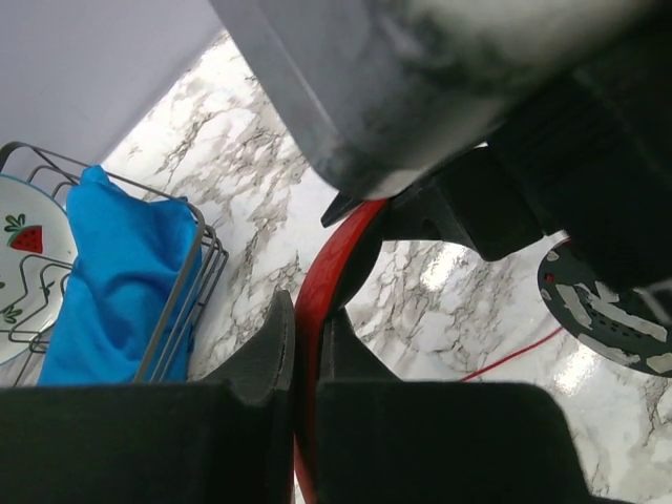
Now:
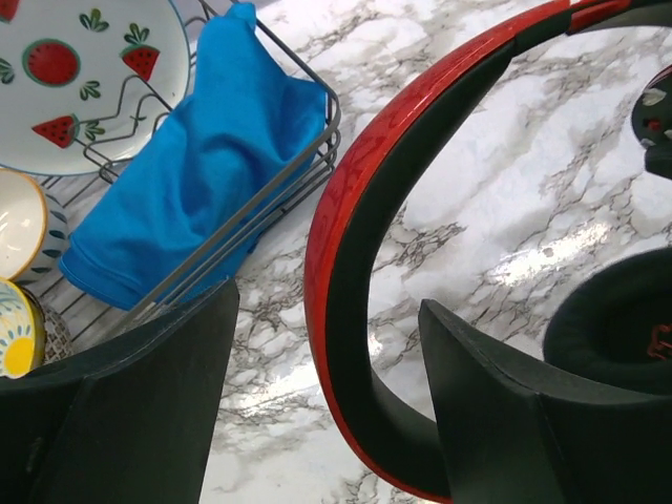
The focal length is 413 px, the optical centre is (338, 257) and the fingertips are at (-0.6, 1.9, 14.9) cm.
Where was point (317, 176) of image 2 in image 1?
[216, 264]
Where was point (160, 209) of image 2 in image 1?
[94, 354]
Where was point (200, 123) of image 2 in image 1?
[95, 275]
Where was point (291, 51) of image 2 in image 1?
[145, 186]
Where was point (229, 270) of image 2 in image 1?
[178, 374]
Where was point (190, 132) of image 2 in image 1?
[91, 286]
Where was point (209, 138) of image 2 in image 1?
[107, 283]
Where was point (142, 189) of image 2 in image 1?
[72, 346]
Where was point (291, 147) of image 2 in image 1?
[178, 258]
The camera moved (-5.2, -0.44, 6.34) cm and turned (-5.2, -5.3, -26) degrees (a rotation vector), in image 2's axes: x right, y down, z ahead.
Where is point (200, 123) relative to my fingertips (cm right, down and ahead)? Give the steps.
Same point in image 1: (95, 275)
Lens distortion: small
Corrected for the turn = (95, 275) rotated by (5.2, 5.3, 26) degrees = (164, 143)
Shift in x = 164 - 200 = -36 px
Pixels from centre = 164 - 338 = -174 px
Depth = (focal length * move right - pixels from centre * move ahead) / shift = (413 * (-5.2) - (-174) * 6.34) / (-36) = (-2147.6 - (-1103.16)) / (-36) = -1044.44 / (-36) = 29.0 cm
Right of the camera = (x - centre x) * depth / focal length = (200 - 338) * 29.0 / 413 = -9.7 cm
Down from the camera = (y - centre y) * depth / focal length = (123 - 257) * 29.0 / 413 = -9.4 cm
From the fingertips = (right, down, depth) - fingertips = (-9.7, -9.4, 29.0) - (-0.6, 1.9, 14.9) = (-9.1, -11.3, 14.1) cm
Between the fingers? no
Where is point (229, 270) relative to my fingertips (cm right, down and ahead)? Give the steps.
Same point in image 1: (178, 374)
Lens distortion: small
Corrected for the turn = (178, 374) rotated by (5.2, 5.3, 26) degrees = (196, 263)
Shift in x = 196 - 229 = -33 px
Pixels from centre = 196 - 338 = -142 px
Depth = (focal length * move right - pixels from centre * move ahead) / shift = (413 * (-5.2) - (-142) * 6.34) / (-33) = (-2147.6 - (-900.28)) / (-33) = -1247.32 / (-33) = 37.8 cm
Right of the camera = (x - centre x) * depth / focal length = (229 - 338) * 37.8 / 413 = -10.0 cm
Down from the camera = (y - centre y) * depth / focal length = (270 - 257) * 37.8 / 413 = 1.2 cm
From the fingertips = (right, down, depth) - fingertips = (-10.0, 1.2, 37.8) - (-0.6, 1.9, 14.9) = (-9.4, -0.7, 22.9) cm
Between the fingers? no
